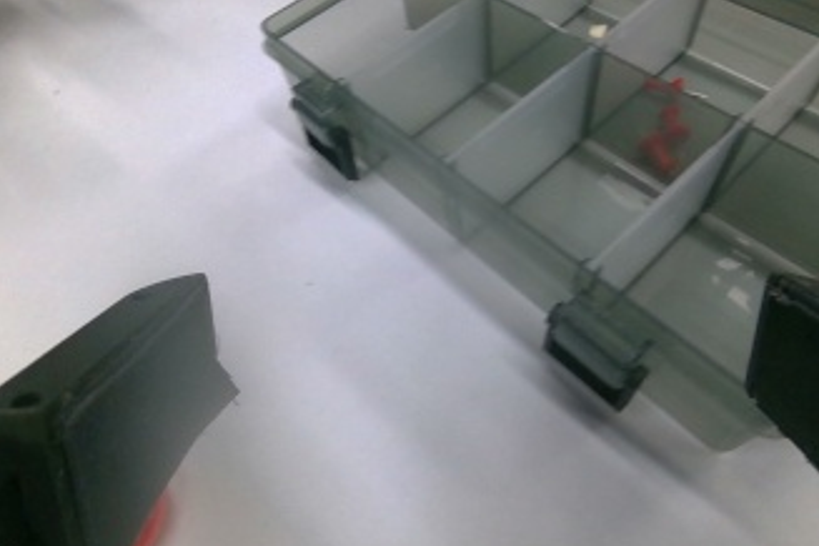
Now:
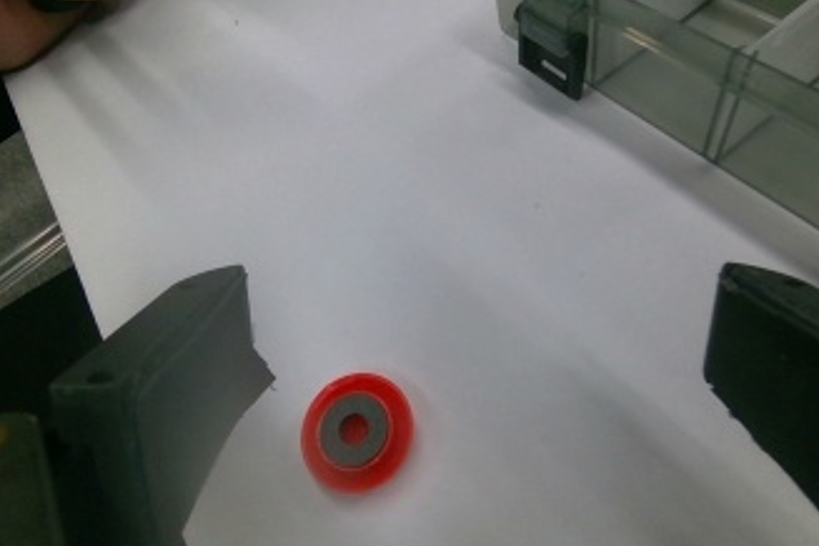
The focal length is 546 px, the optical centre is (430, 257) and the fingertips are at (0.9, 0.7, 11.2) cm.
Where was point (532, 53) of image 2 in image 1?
[312, 139]
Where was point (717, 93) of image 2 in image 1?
[444, 198]
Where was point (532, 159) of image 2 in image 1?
[311, 237]
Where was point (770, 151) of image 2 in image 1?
[488, 247]
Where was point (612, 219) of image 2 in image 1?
[372, 296]
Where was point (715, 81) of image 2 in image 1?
[436, 183]
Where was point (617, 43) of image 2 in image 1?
[374, 139]
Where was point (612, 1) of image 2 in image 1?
[357, 107]
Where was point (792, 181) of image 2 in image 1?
[508, 267]
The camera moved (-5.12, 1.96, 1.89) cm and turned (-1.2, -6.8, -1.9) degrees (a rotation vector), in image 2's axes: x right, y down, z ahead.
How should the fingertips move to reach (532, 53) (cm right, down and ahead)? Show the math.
In image 1: (312, 139)
Lens distortion: small
Without the rotation = (312, 139) rotated by (1.2, 6.8, 1.9) degrees = (382, 126)
Parallax in x = 382 - 532 = -150 px
Pixels from centre = 382 - 430 = -48 px
Depth = (focal length * move right - pixels from centre * move ahead) / parallax = (546 * (-5.12) - (-48) * 1.89) / (-150) = (-2795.52 - (-90.72)) / (-150) = -2704.8 / (-150) = 18.0 cm
Right of the camera = (x - centre x) * depth / focal length = (532 - 430) * 18.0 / 546 = 3.4 cm
Down from the camera = (y - centre y) * depth / focal length = (53 - 257) * 18.0 / 546 = -6.7 cm
From the fingertips = (right, down, depth) - fingertips = (3.4, -6.7, 18.0) - (0.9, 0.7, 11.2) = (2.5, -7.4, 6.8) cm
Between the fingers? no
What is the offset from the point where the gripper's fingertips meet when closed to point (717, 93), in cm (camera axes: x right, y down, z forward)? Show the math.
In image 1: (444, 198)
Lens distortion: small
Without the rotation = (444, 198) rotated by (1.2, 6.8, 1.9) degrees = (512, 187)
Parallax in x = 512 - 717 = -205 px
Pixels from centre = 512 - 430 = 82 px
Depth = (focal length * move right - pixels from centre * move ahead) / parallax = (546 * (-5.12) - 82 * 1.89) / (-205) = (-2795.52 - 154.98) / (-205) = -2950.5 / (-205) = 14.4 cm
Right of the camera = (x - centre x) * depth / focal length = (717 - 430) * 14.4 / 546 = 7.6 cm
Down from the camera = (y - centre y) * depth / focal length = (93 - 257) * 14.4 / 546 = -4.3 cm
From the fingertips = (right, down, depth) - fingertips = (7.6, -4.3, 14.4) - (0.9, 0.7, 11.2) = (6.7, -5.0, 3.2) cm
Between the fingers? no
